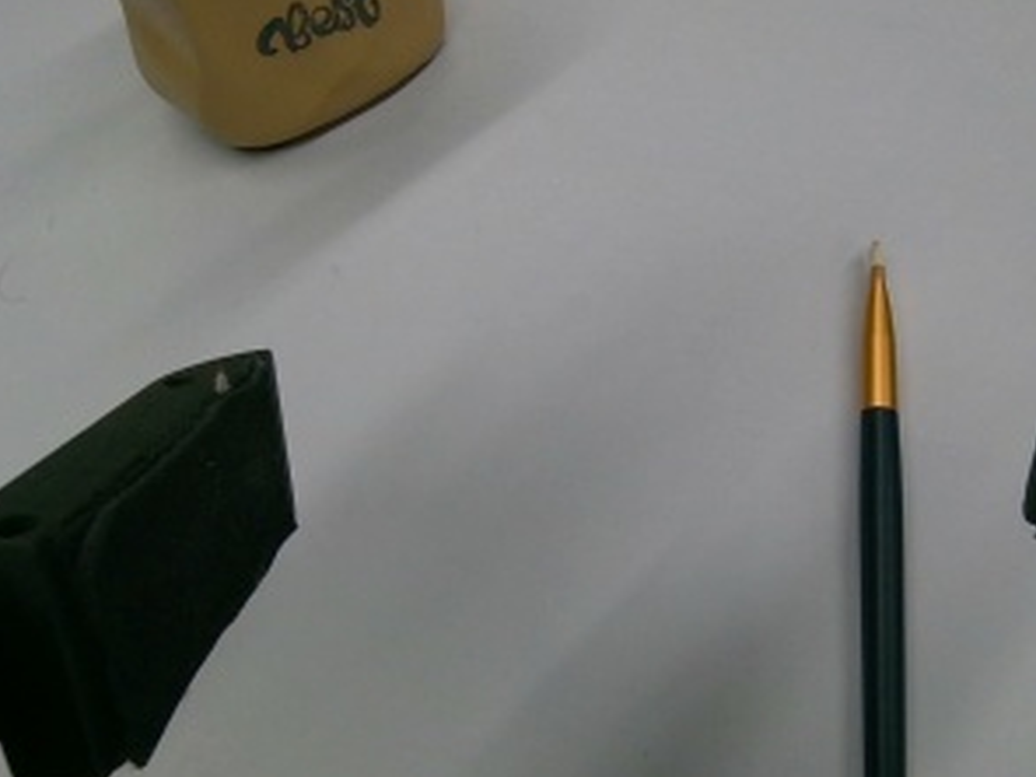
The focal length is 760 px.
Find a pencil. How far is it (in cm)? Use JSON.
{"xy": [880, 495], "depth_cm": 14.7}
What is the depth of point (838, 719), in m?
0.131
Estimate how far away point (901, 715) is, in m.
0.129
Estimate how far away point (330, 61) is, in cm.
19.3
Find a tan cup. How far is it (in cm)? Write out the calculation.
Pixel: (278, 36)
Edge pixels: (134, 50), (435, 50)
Apparent span = 435 - 134 = 301 px
Physical span: about 7.5 cm
Depth = focal length * physical span / apparent span = 760 * 7.5 / 301 = 18.9 cm
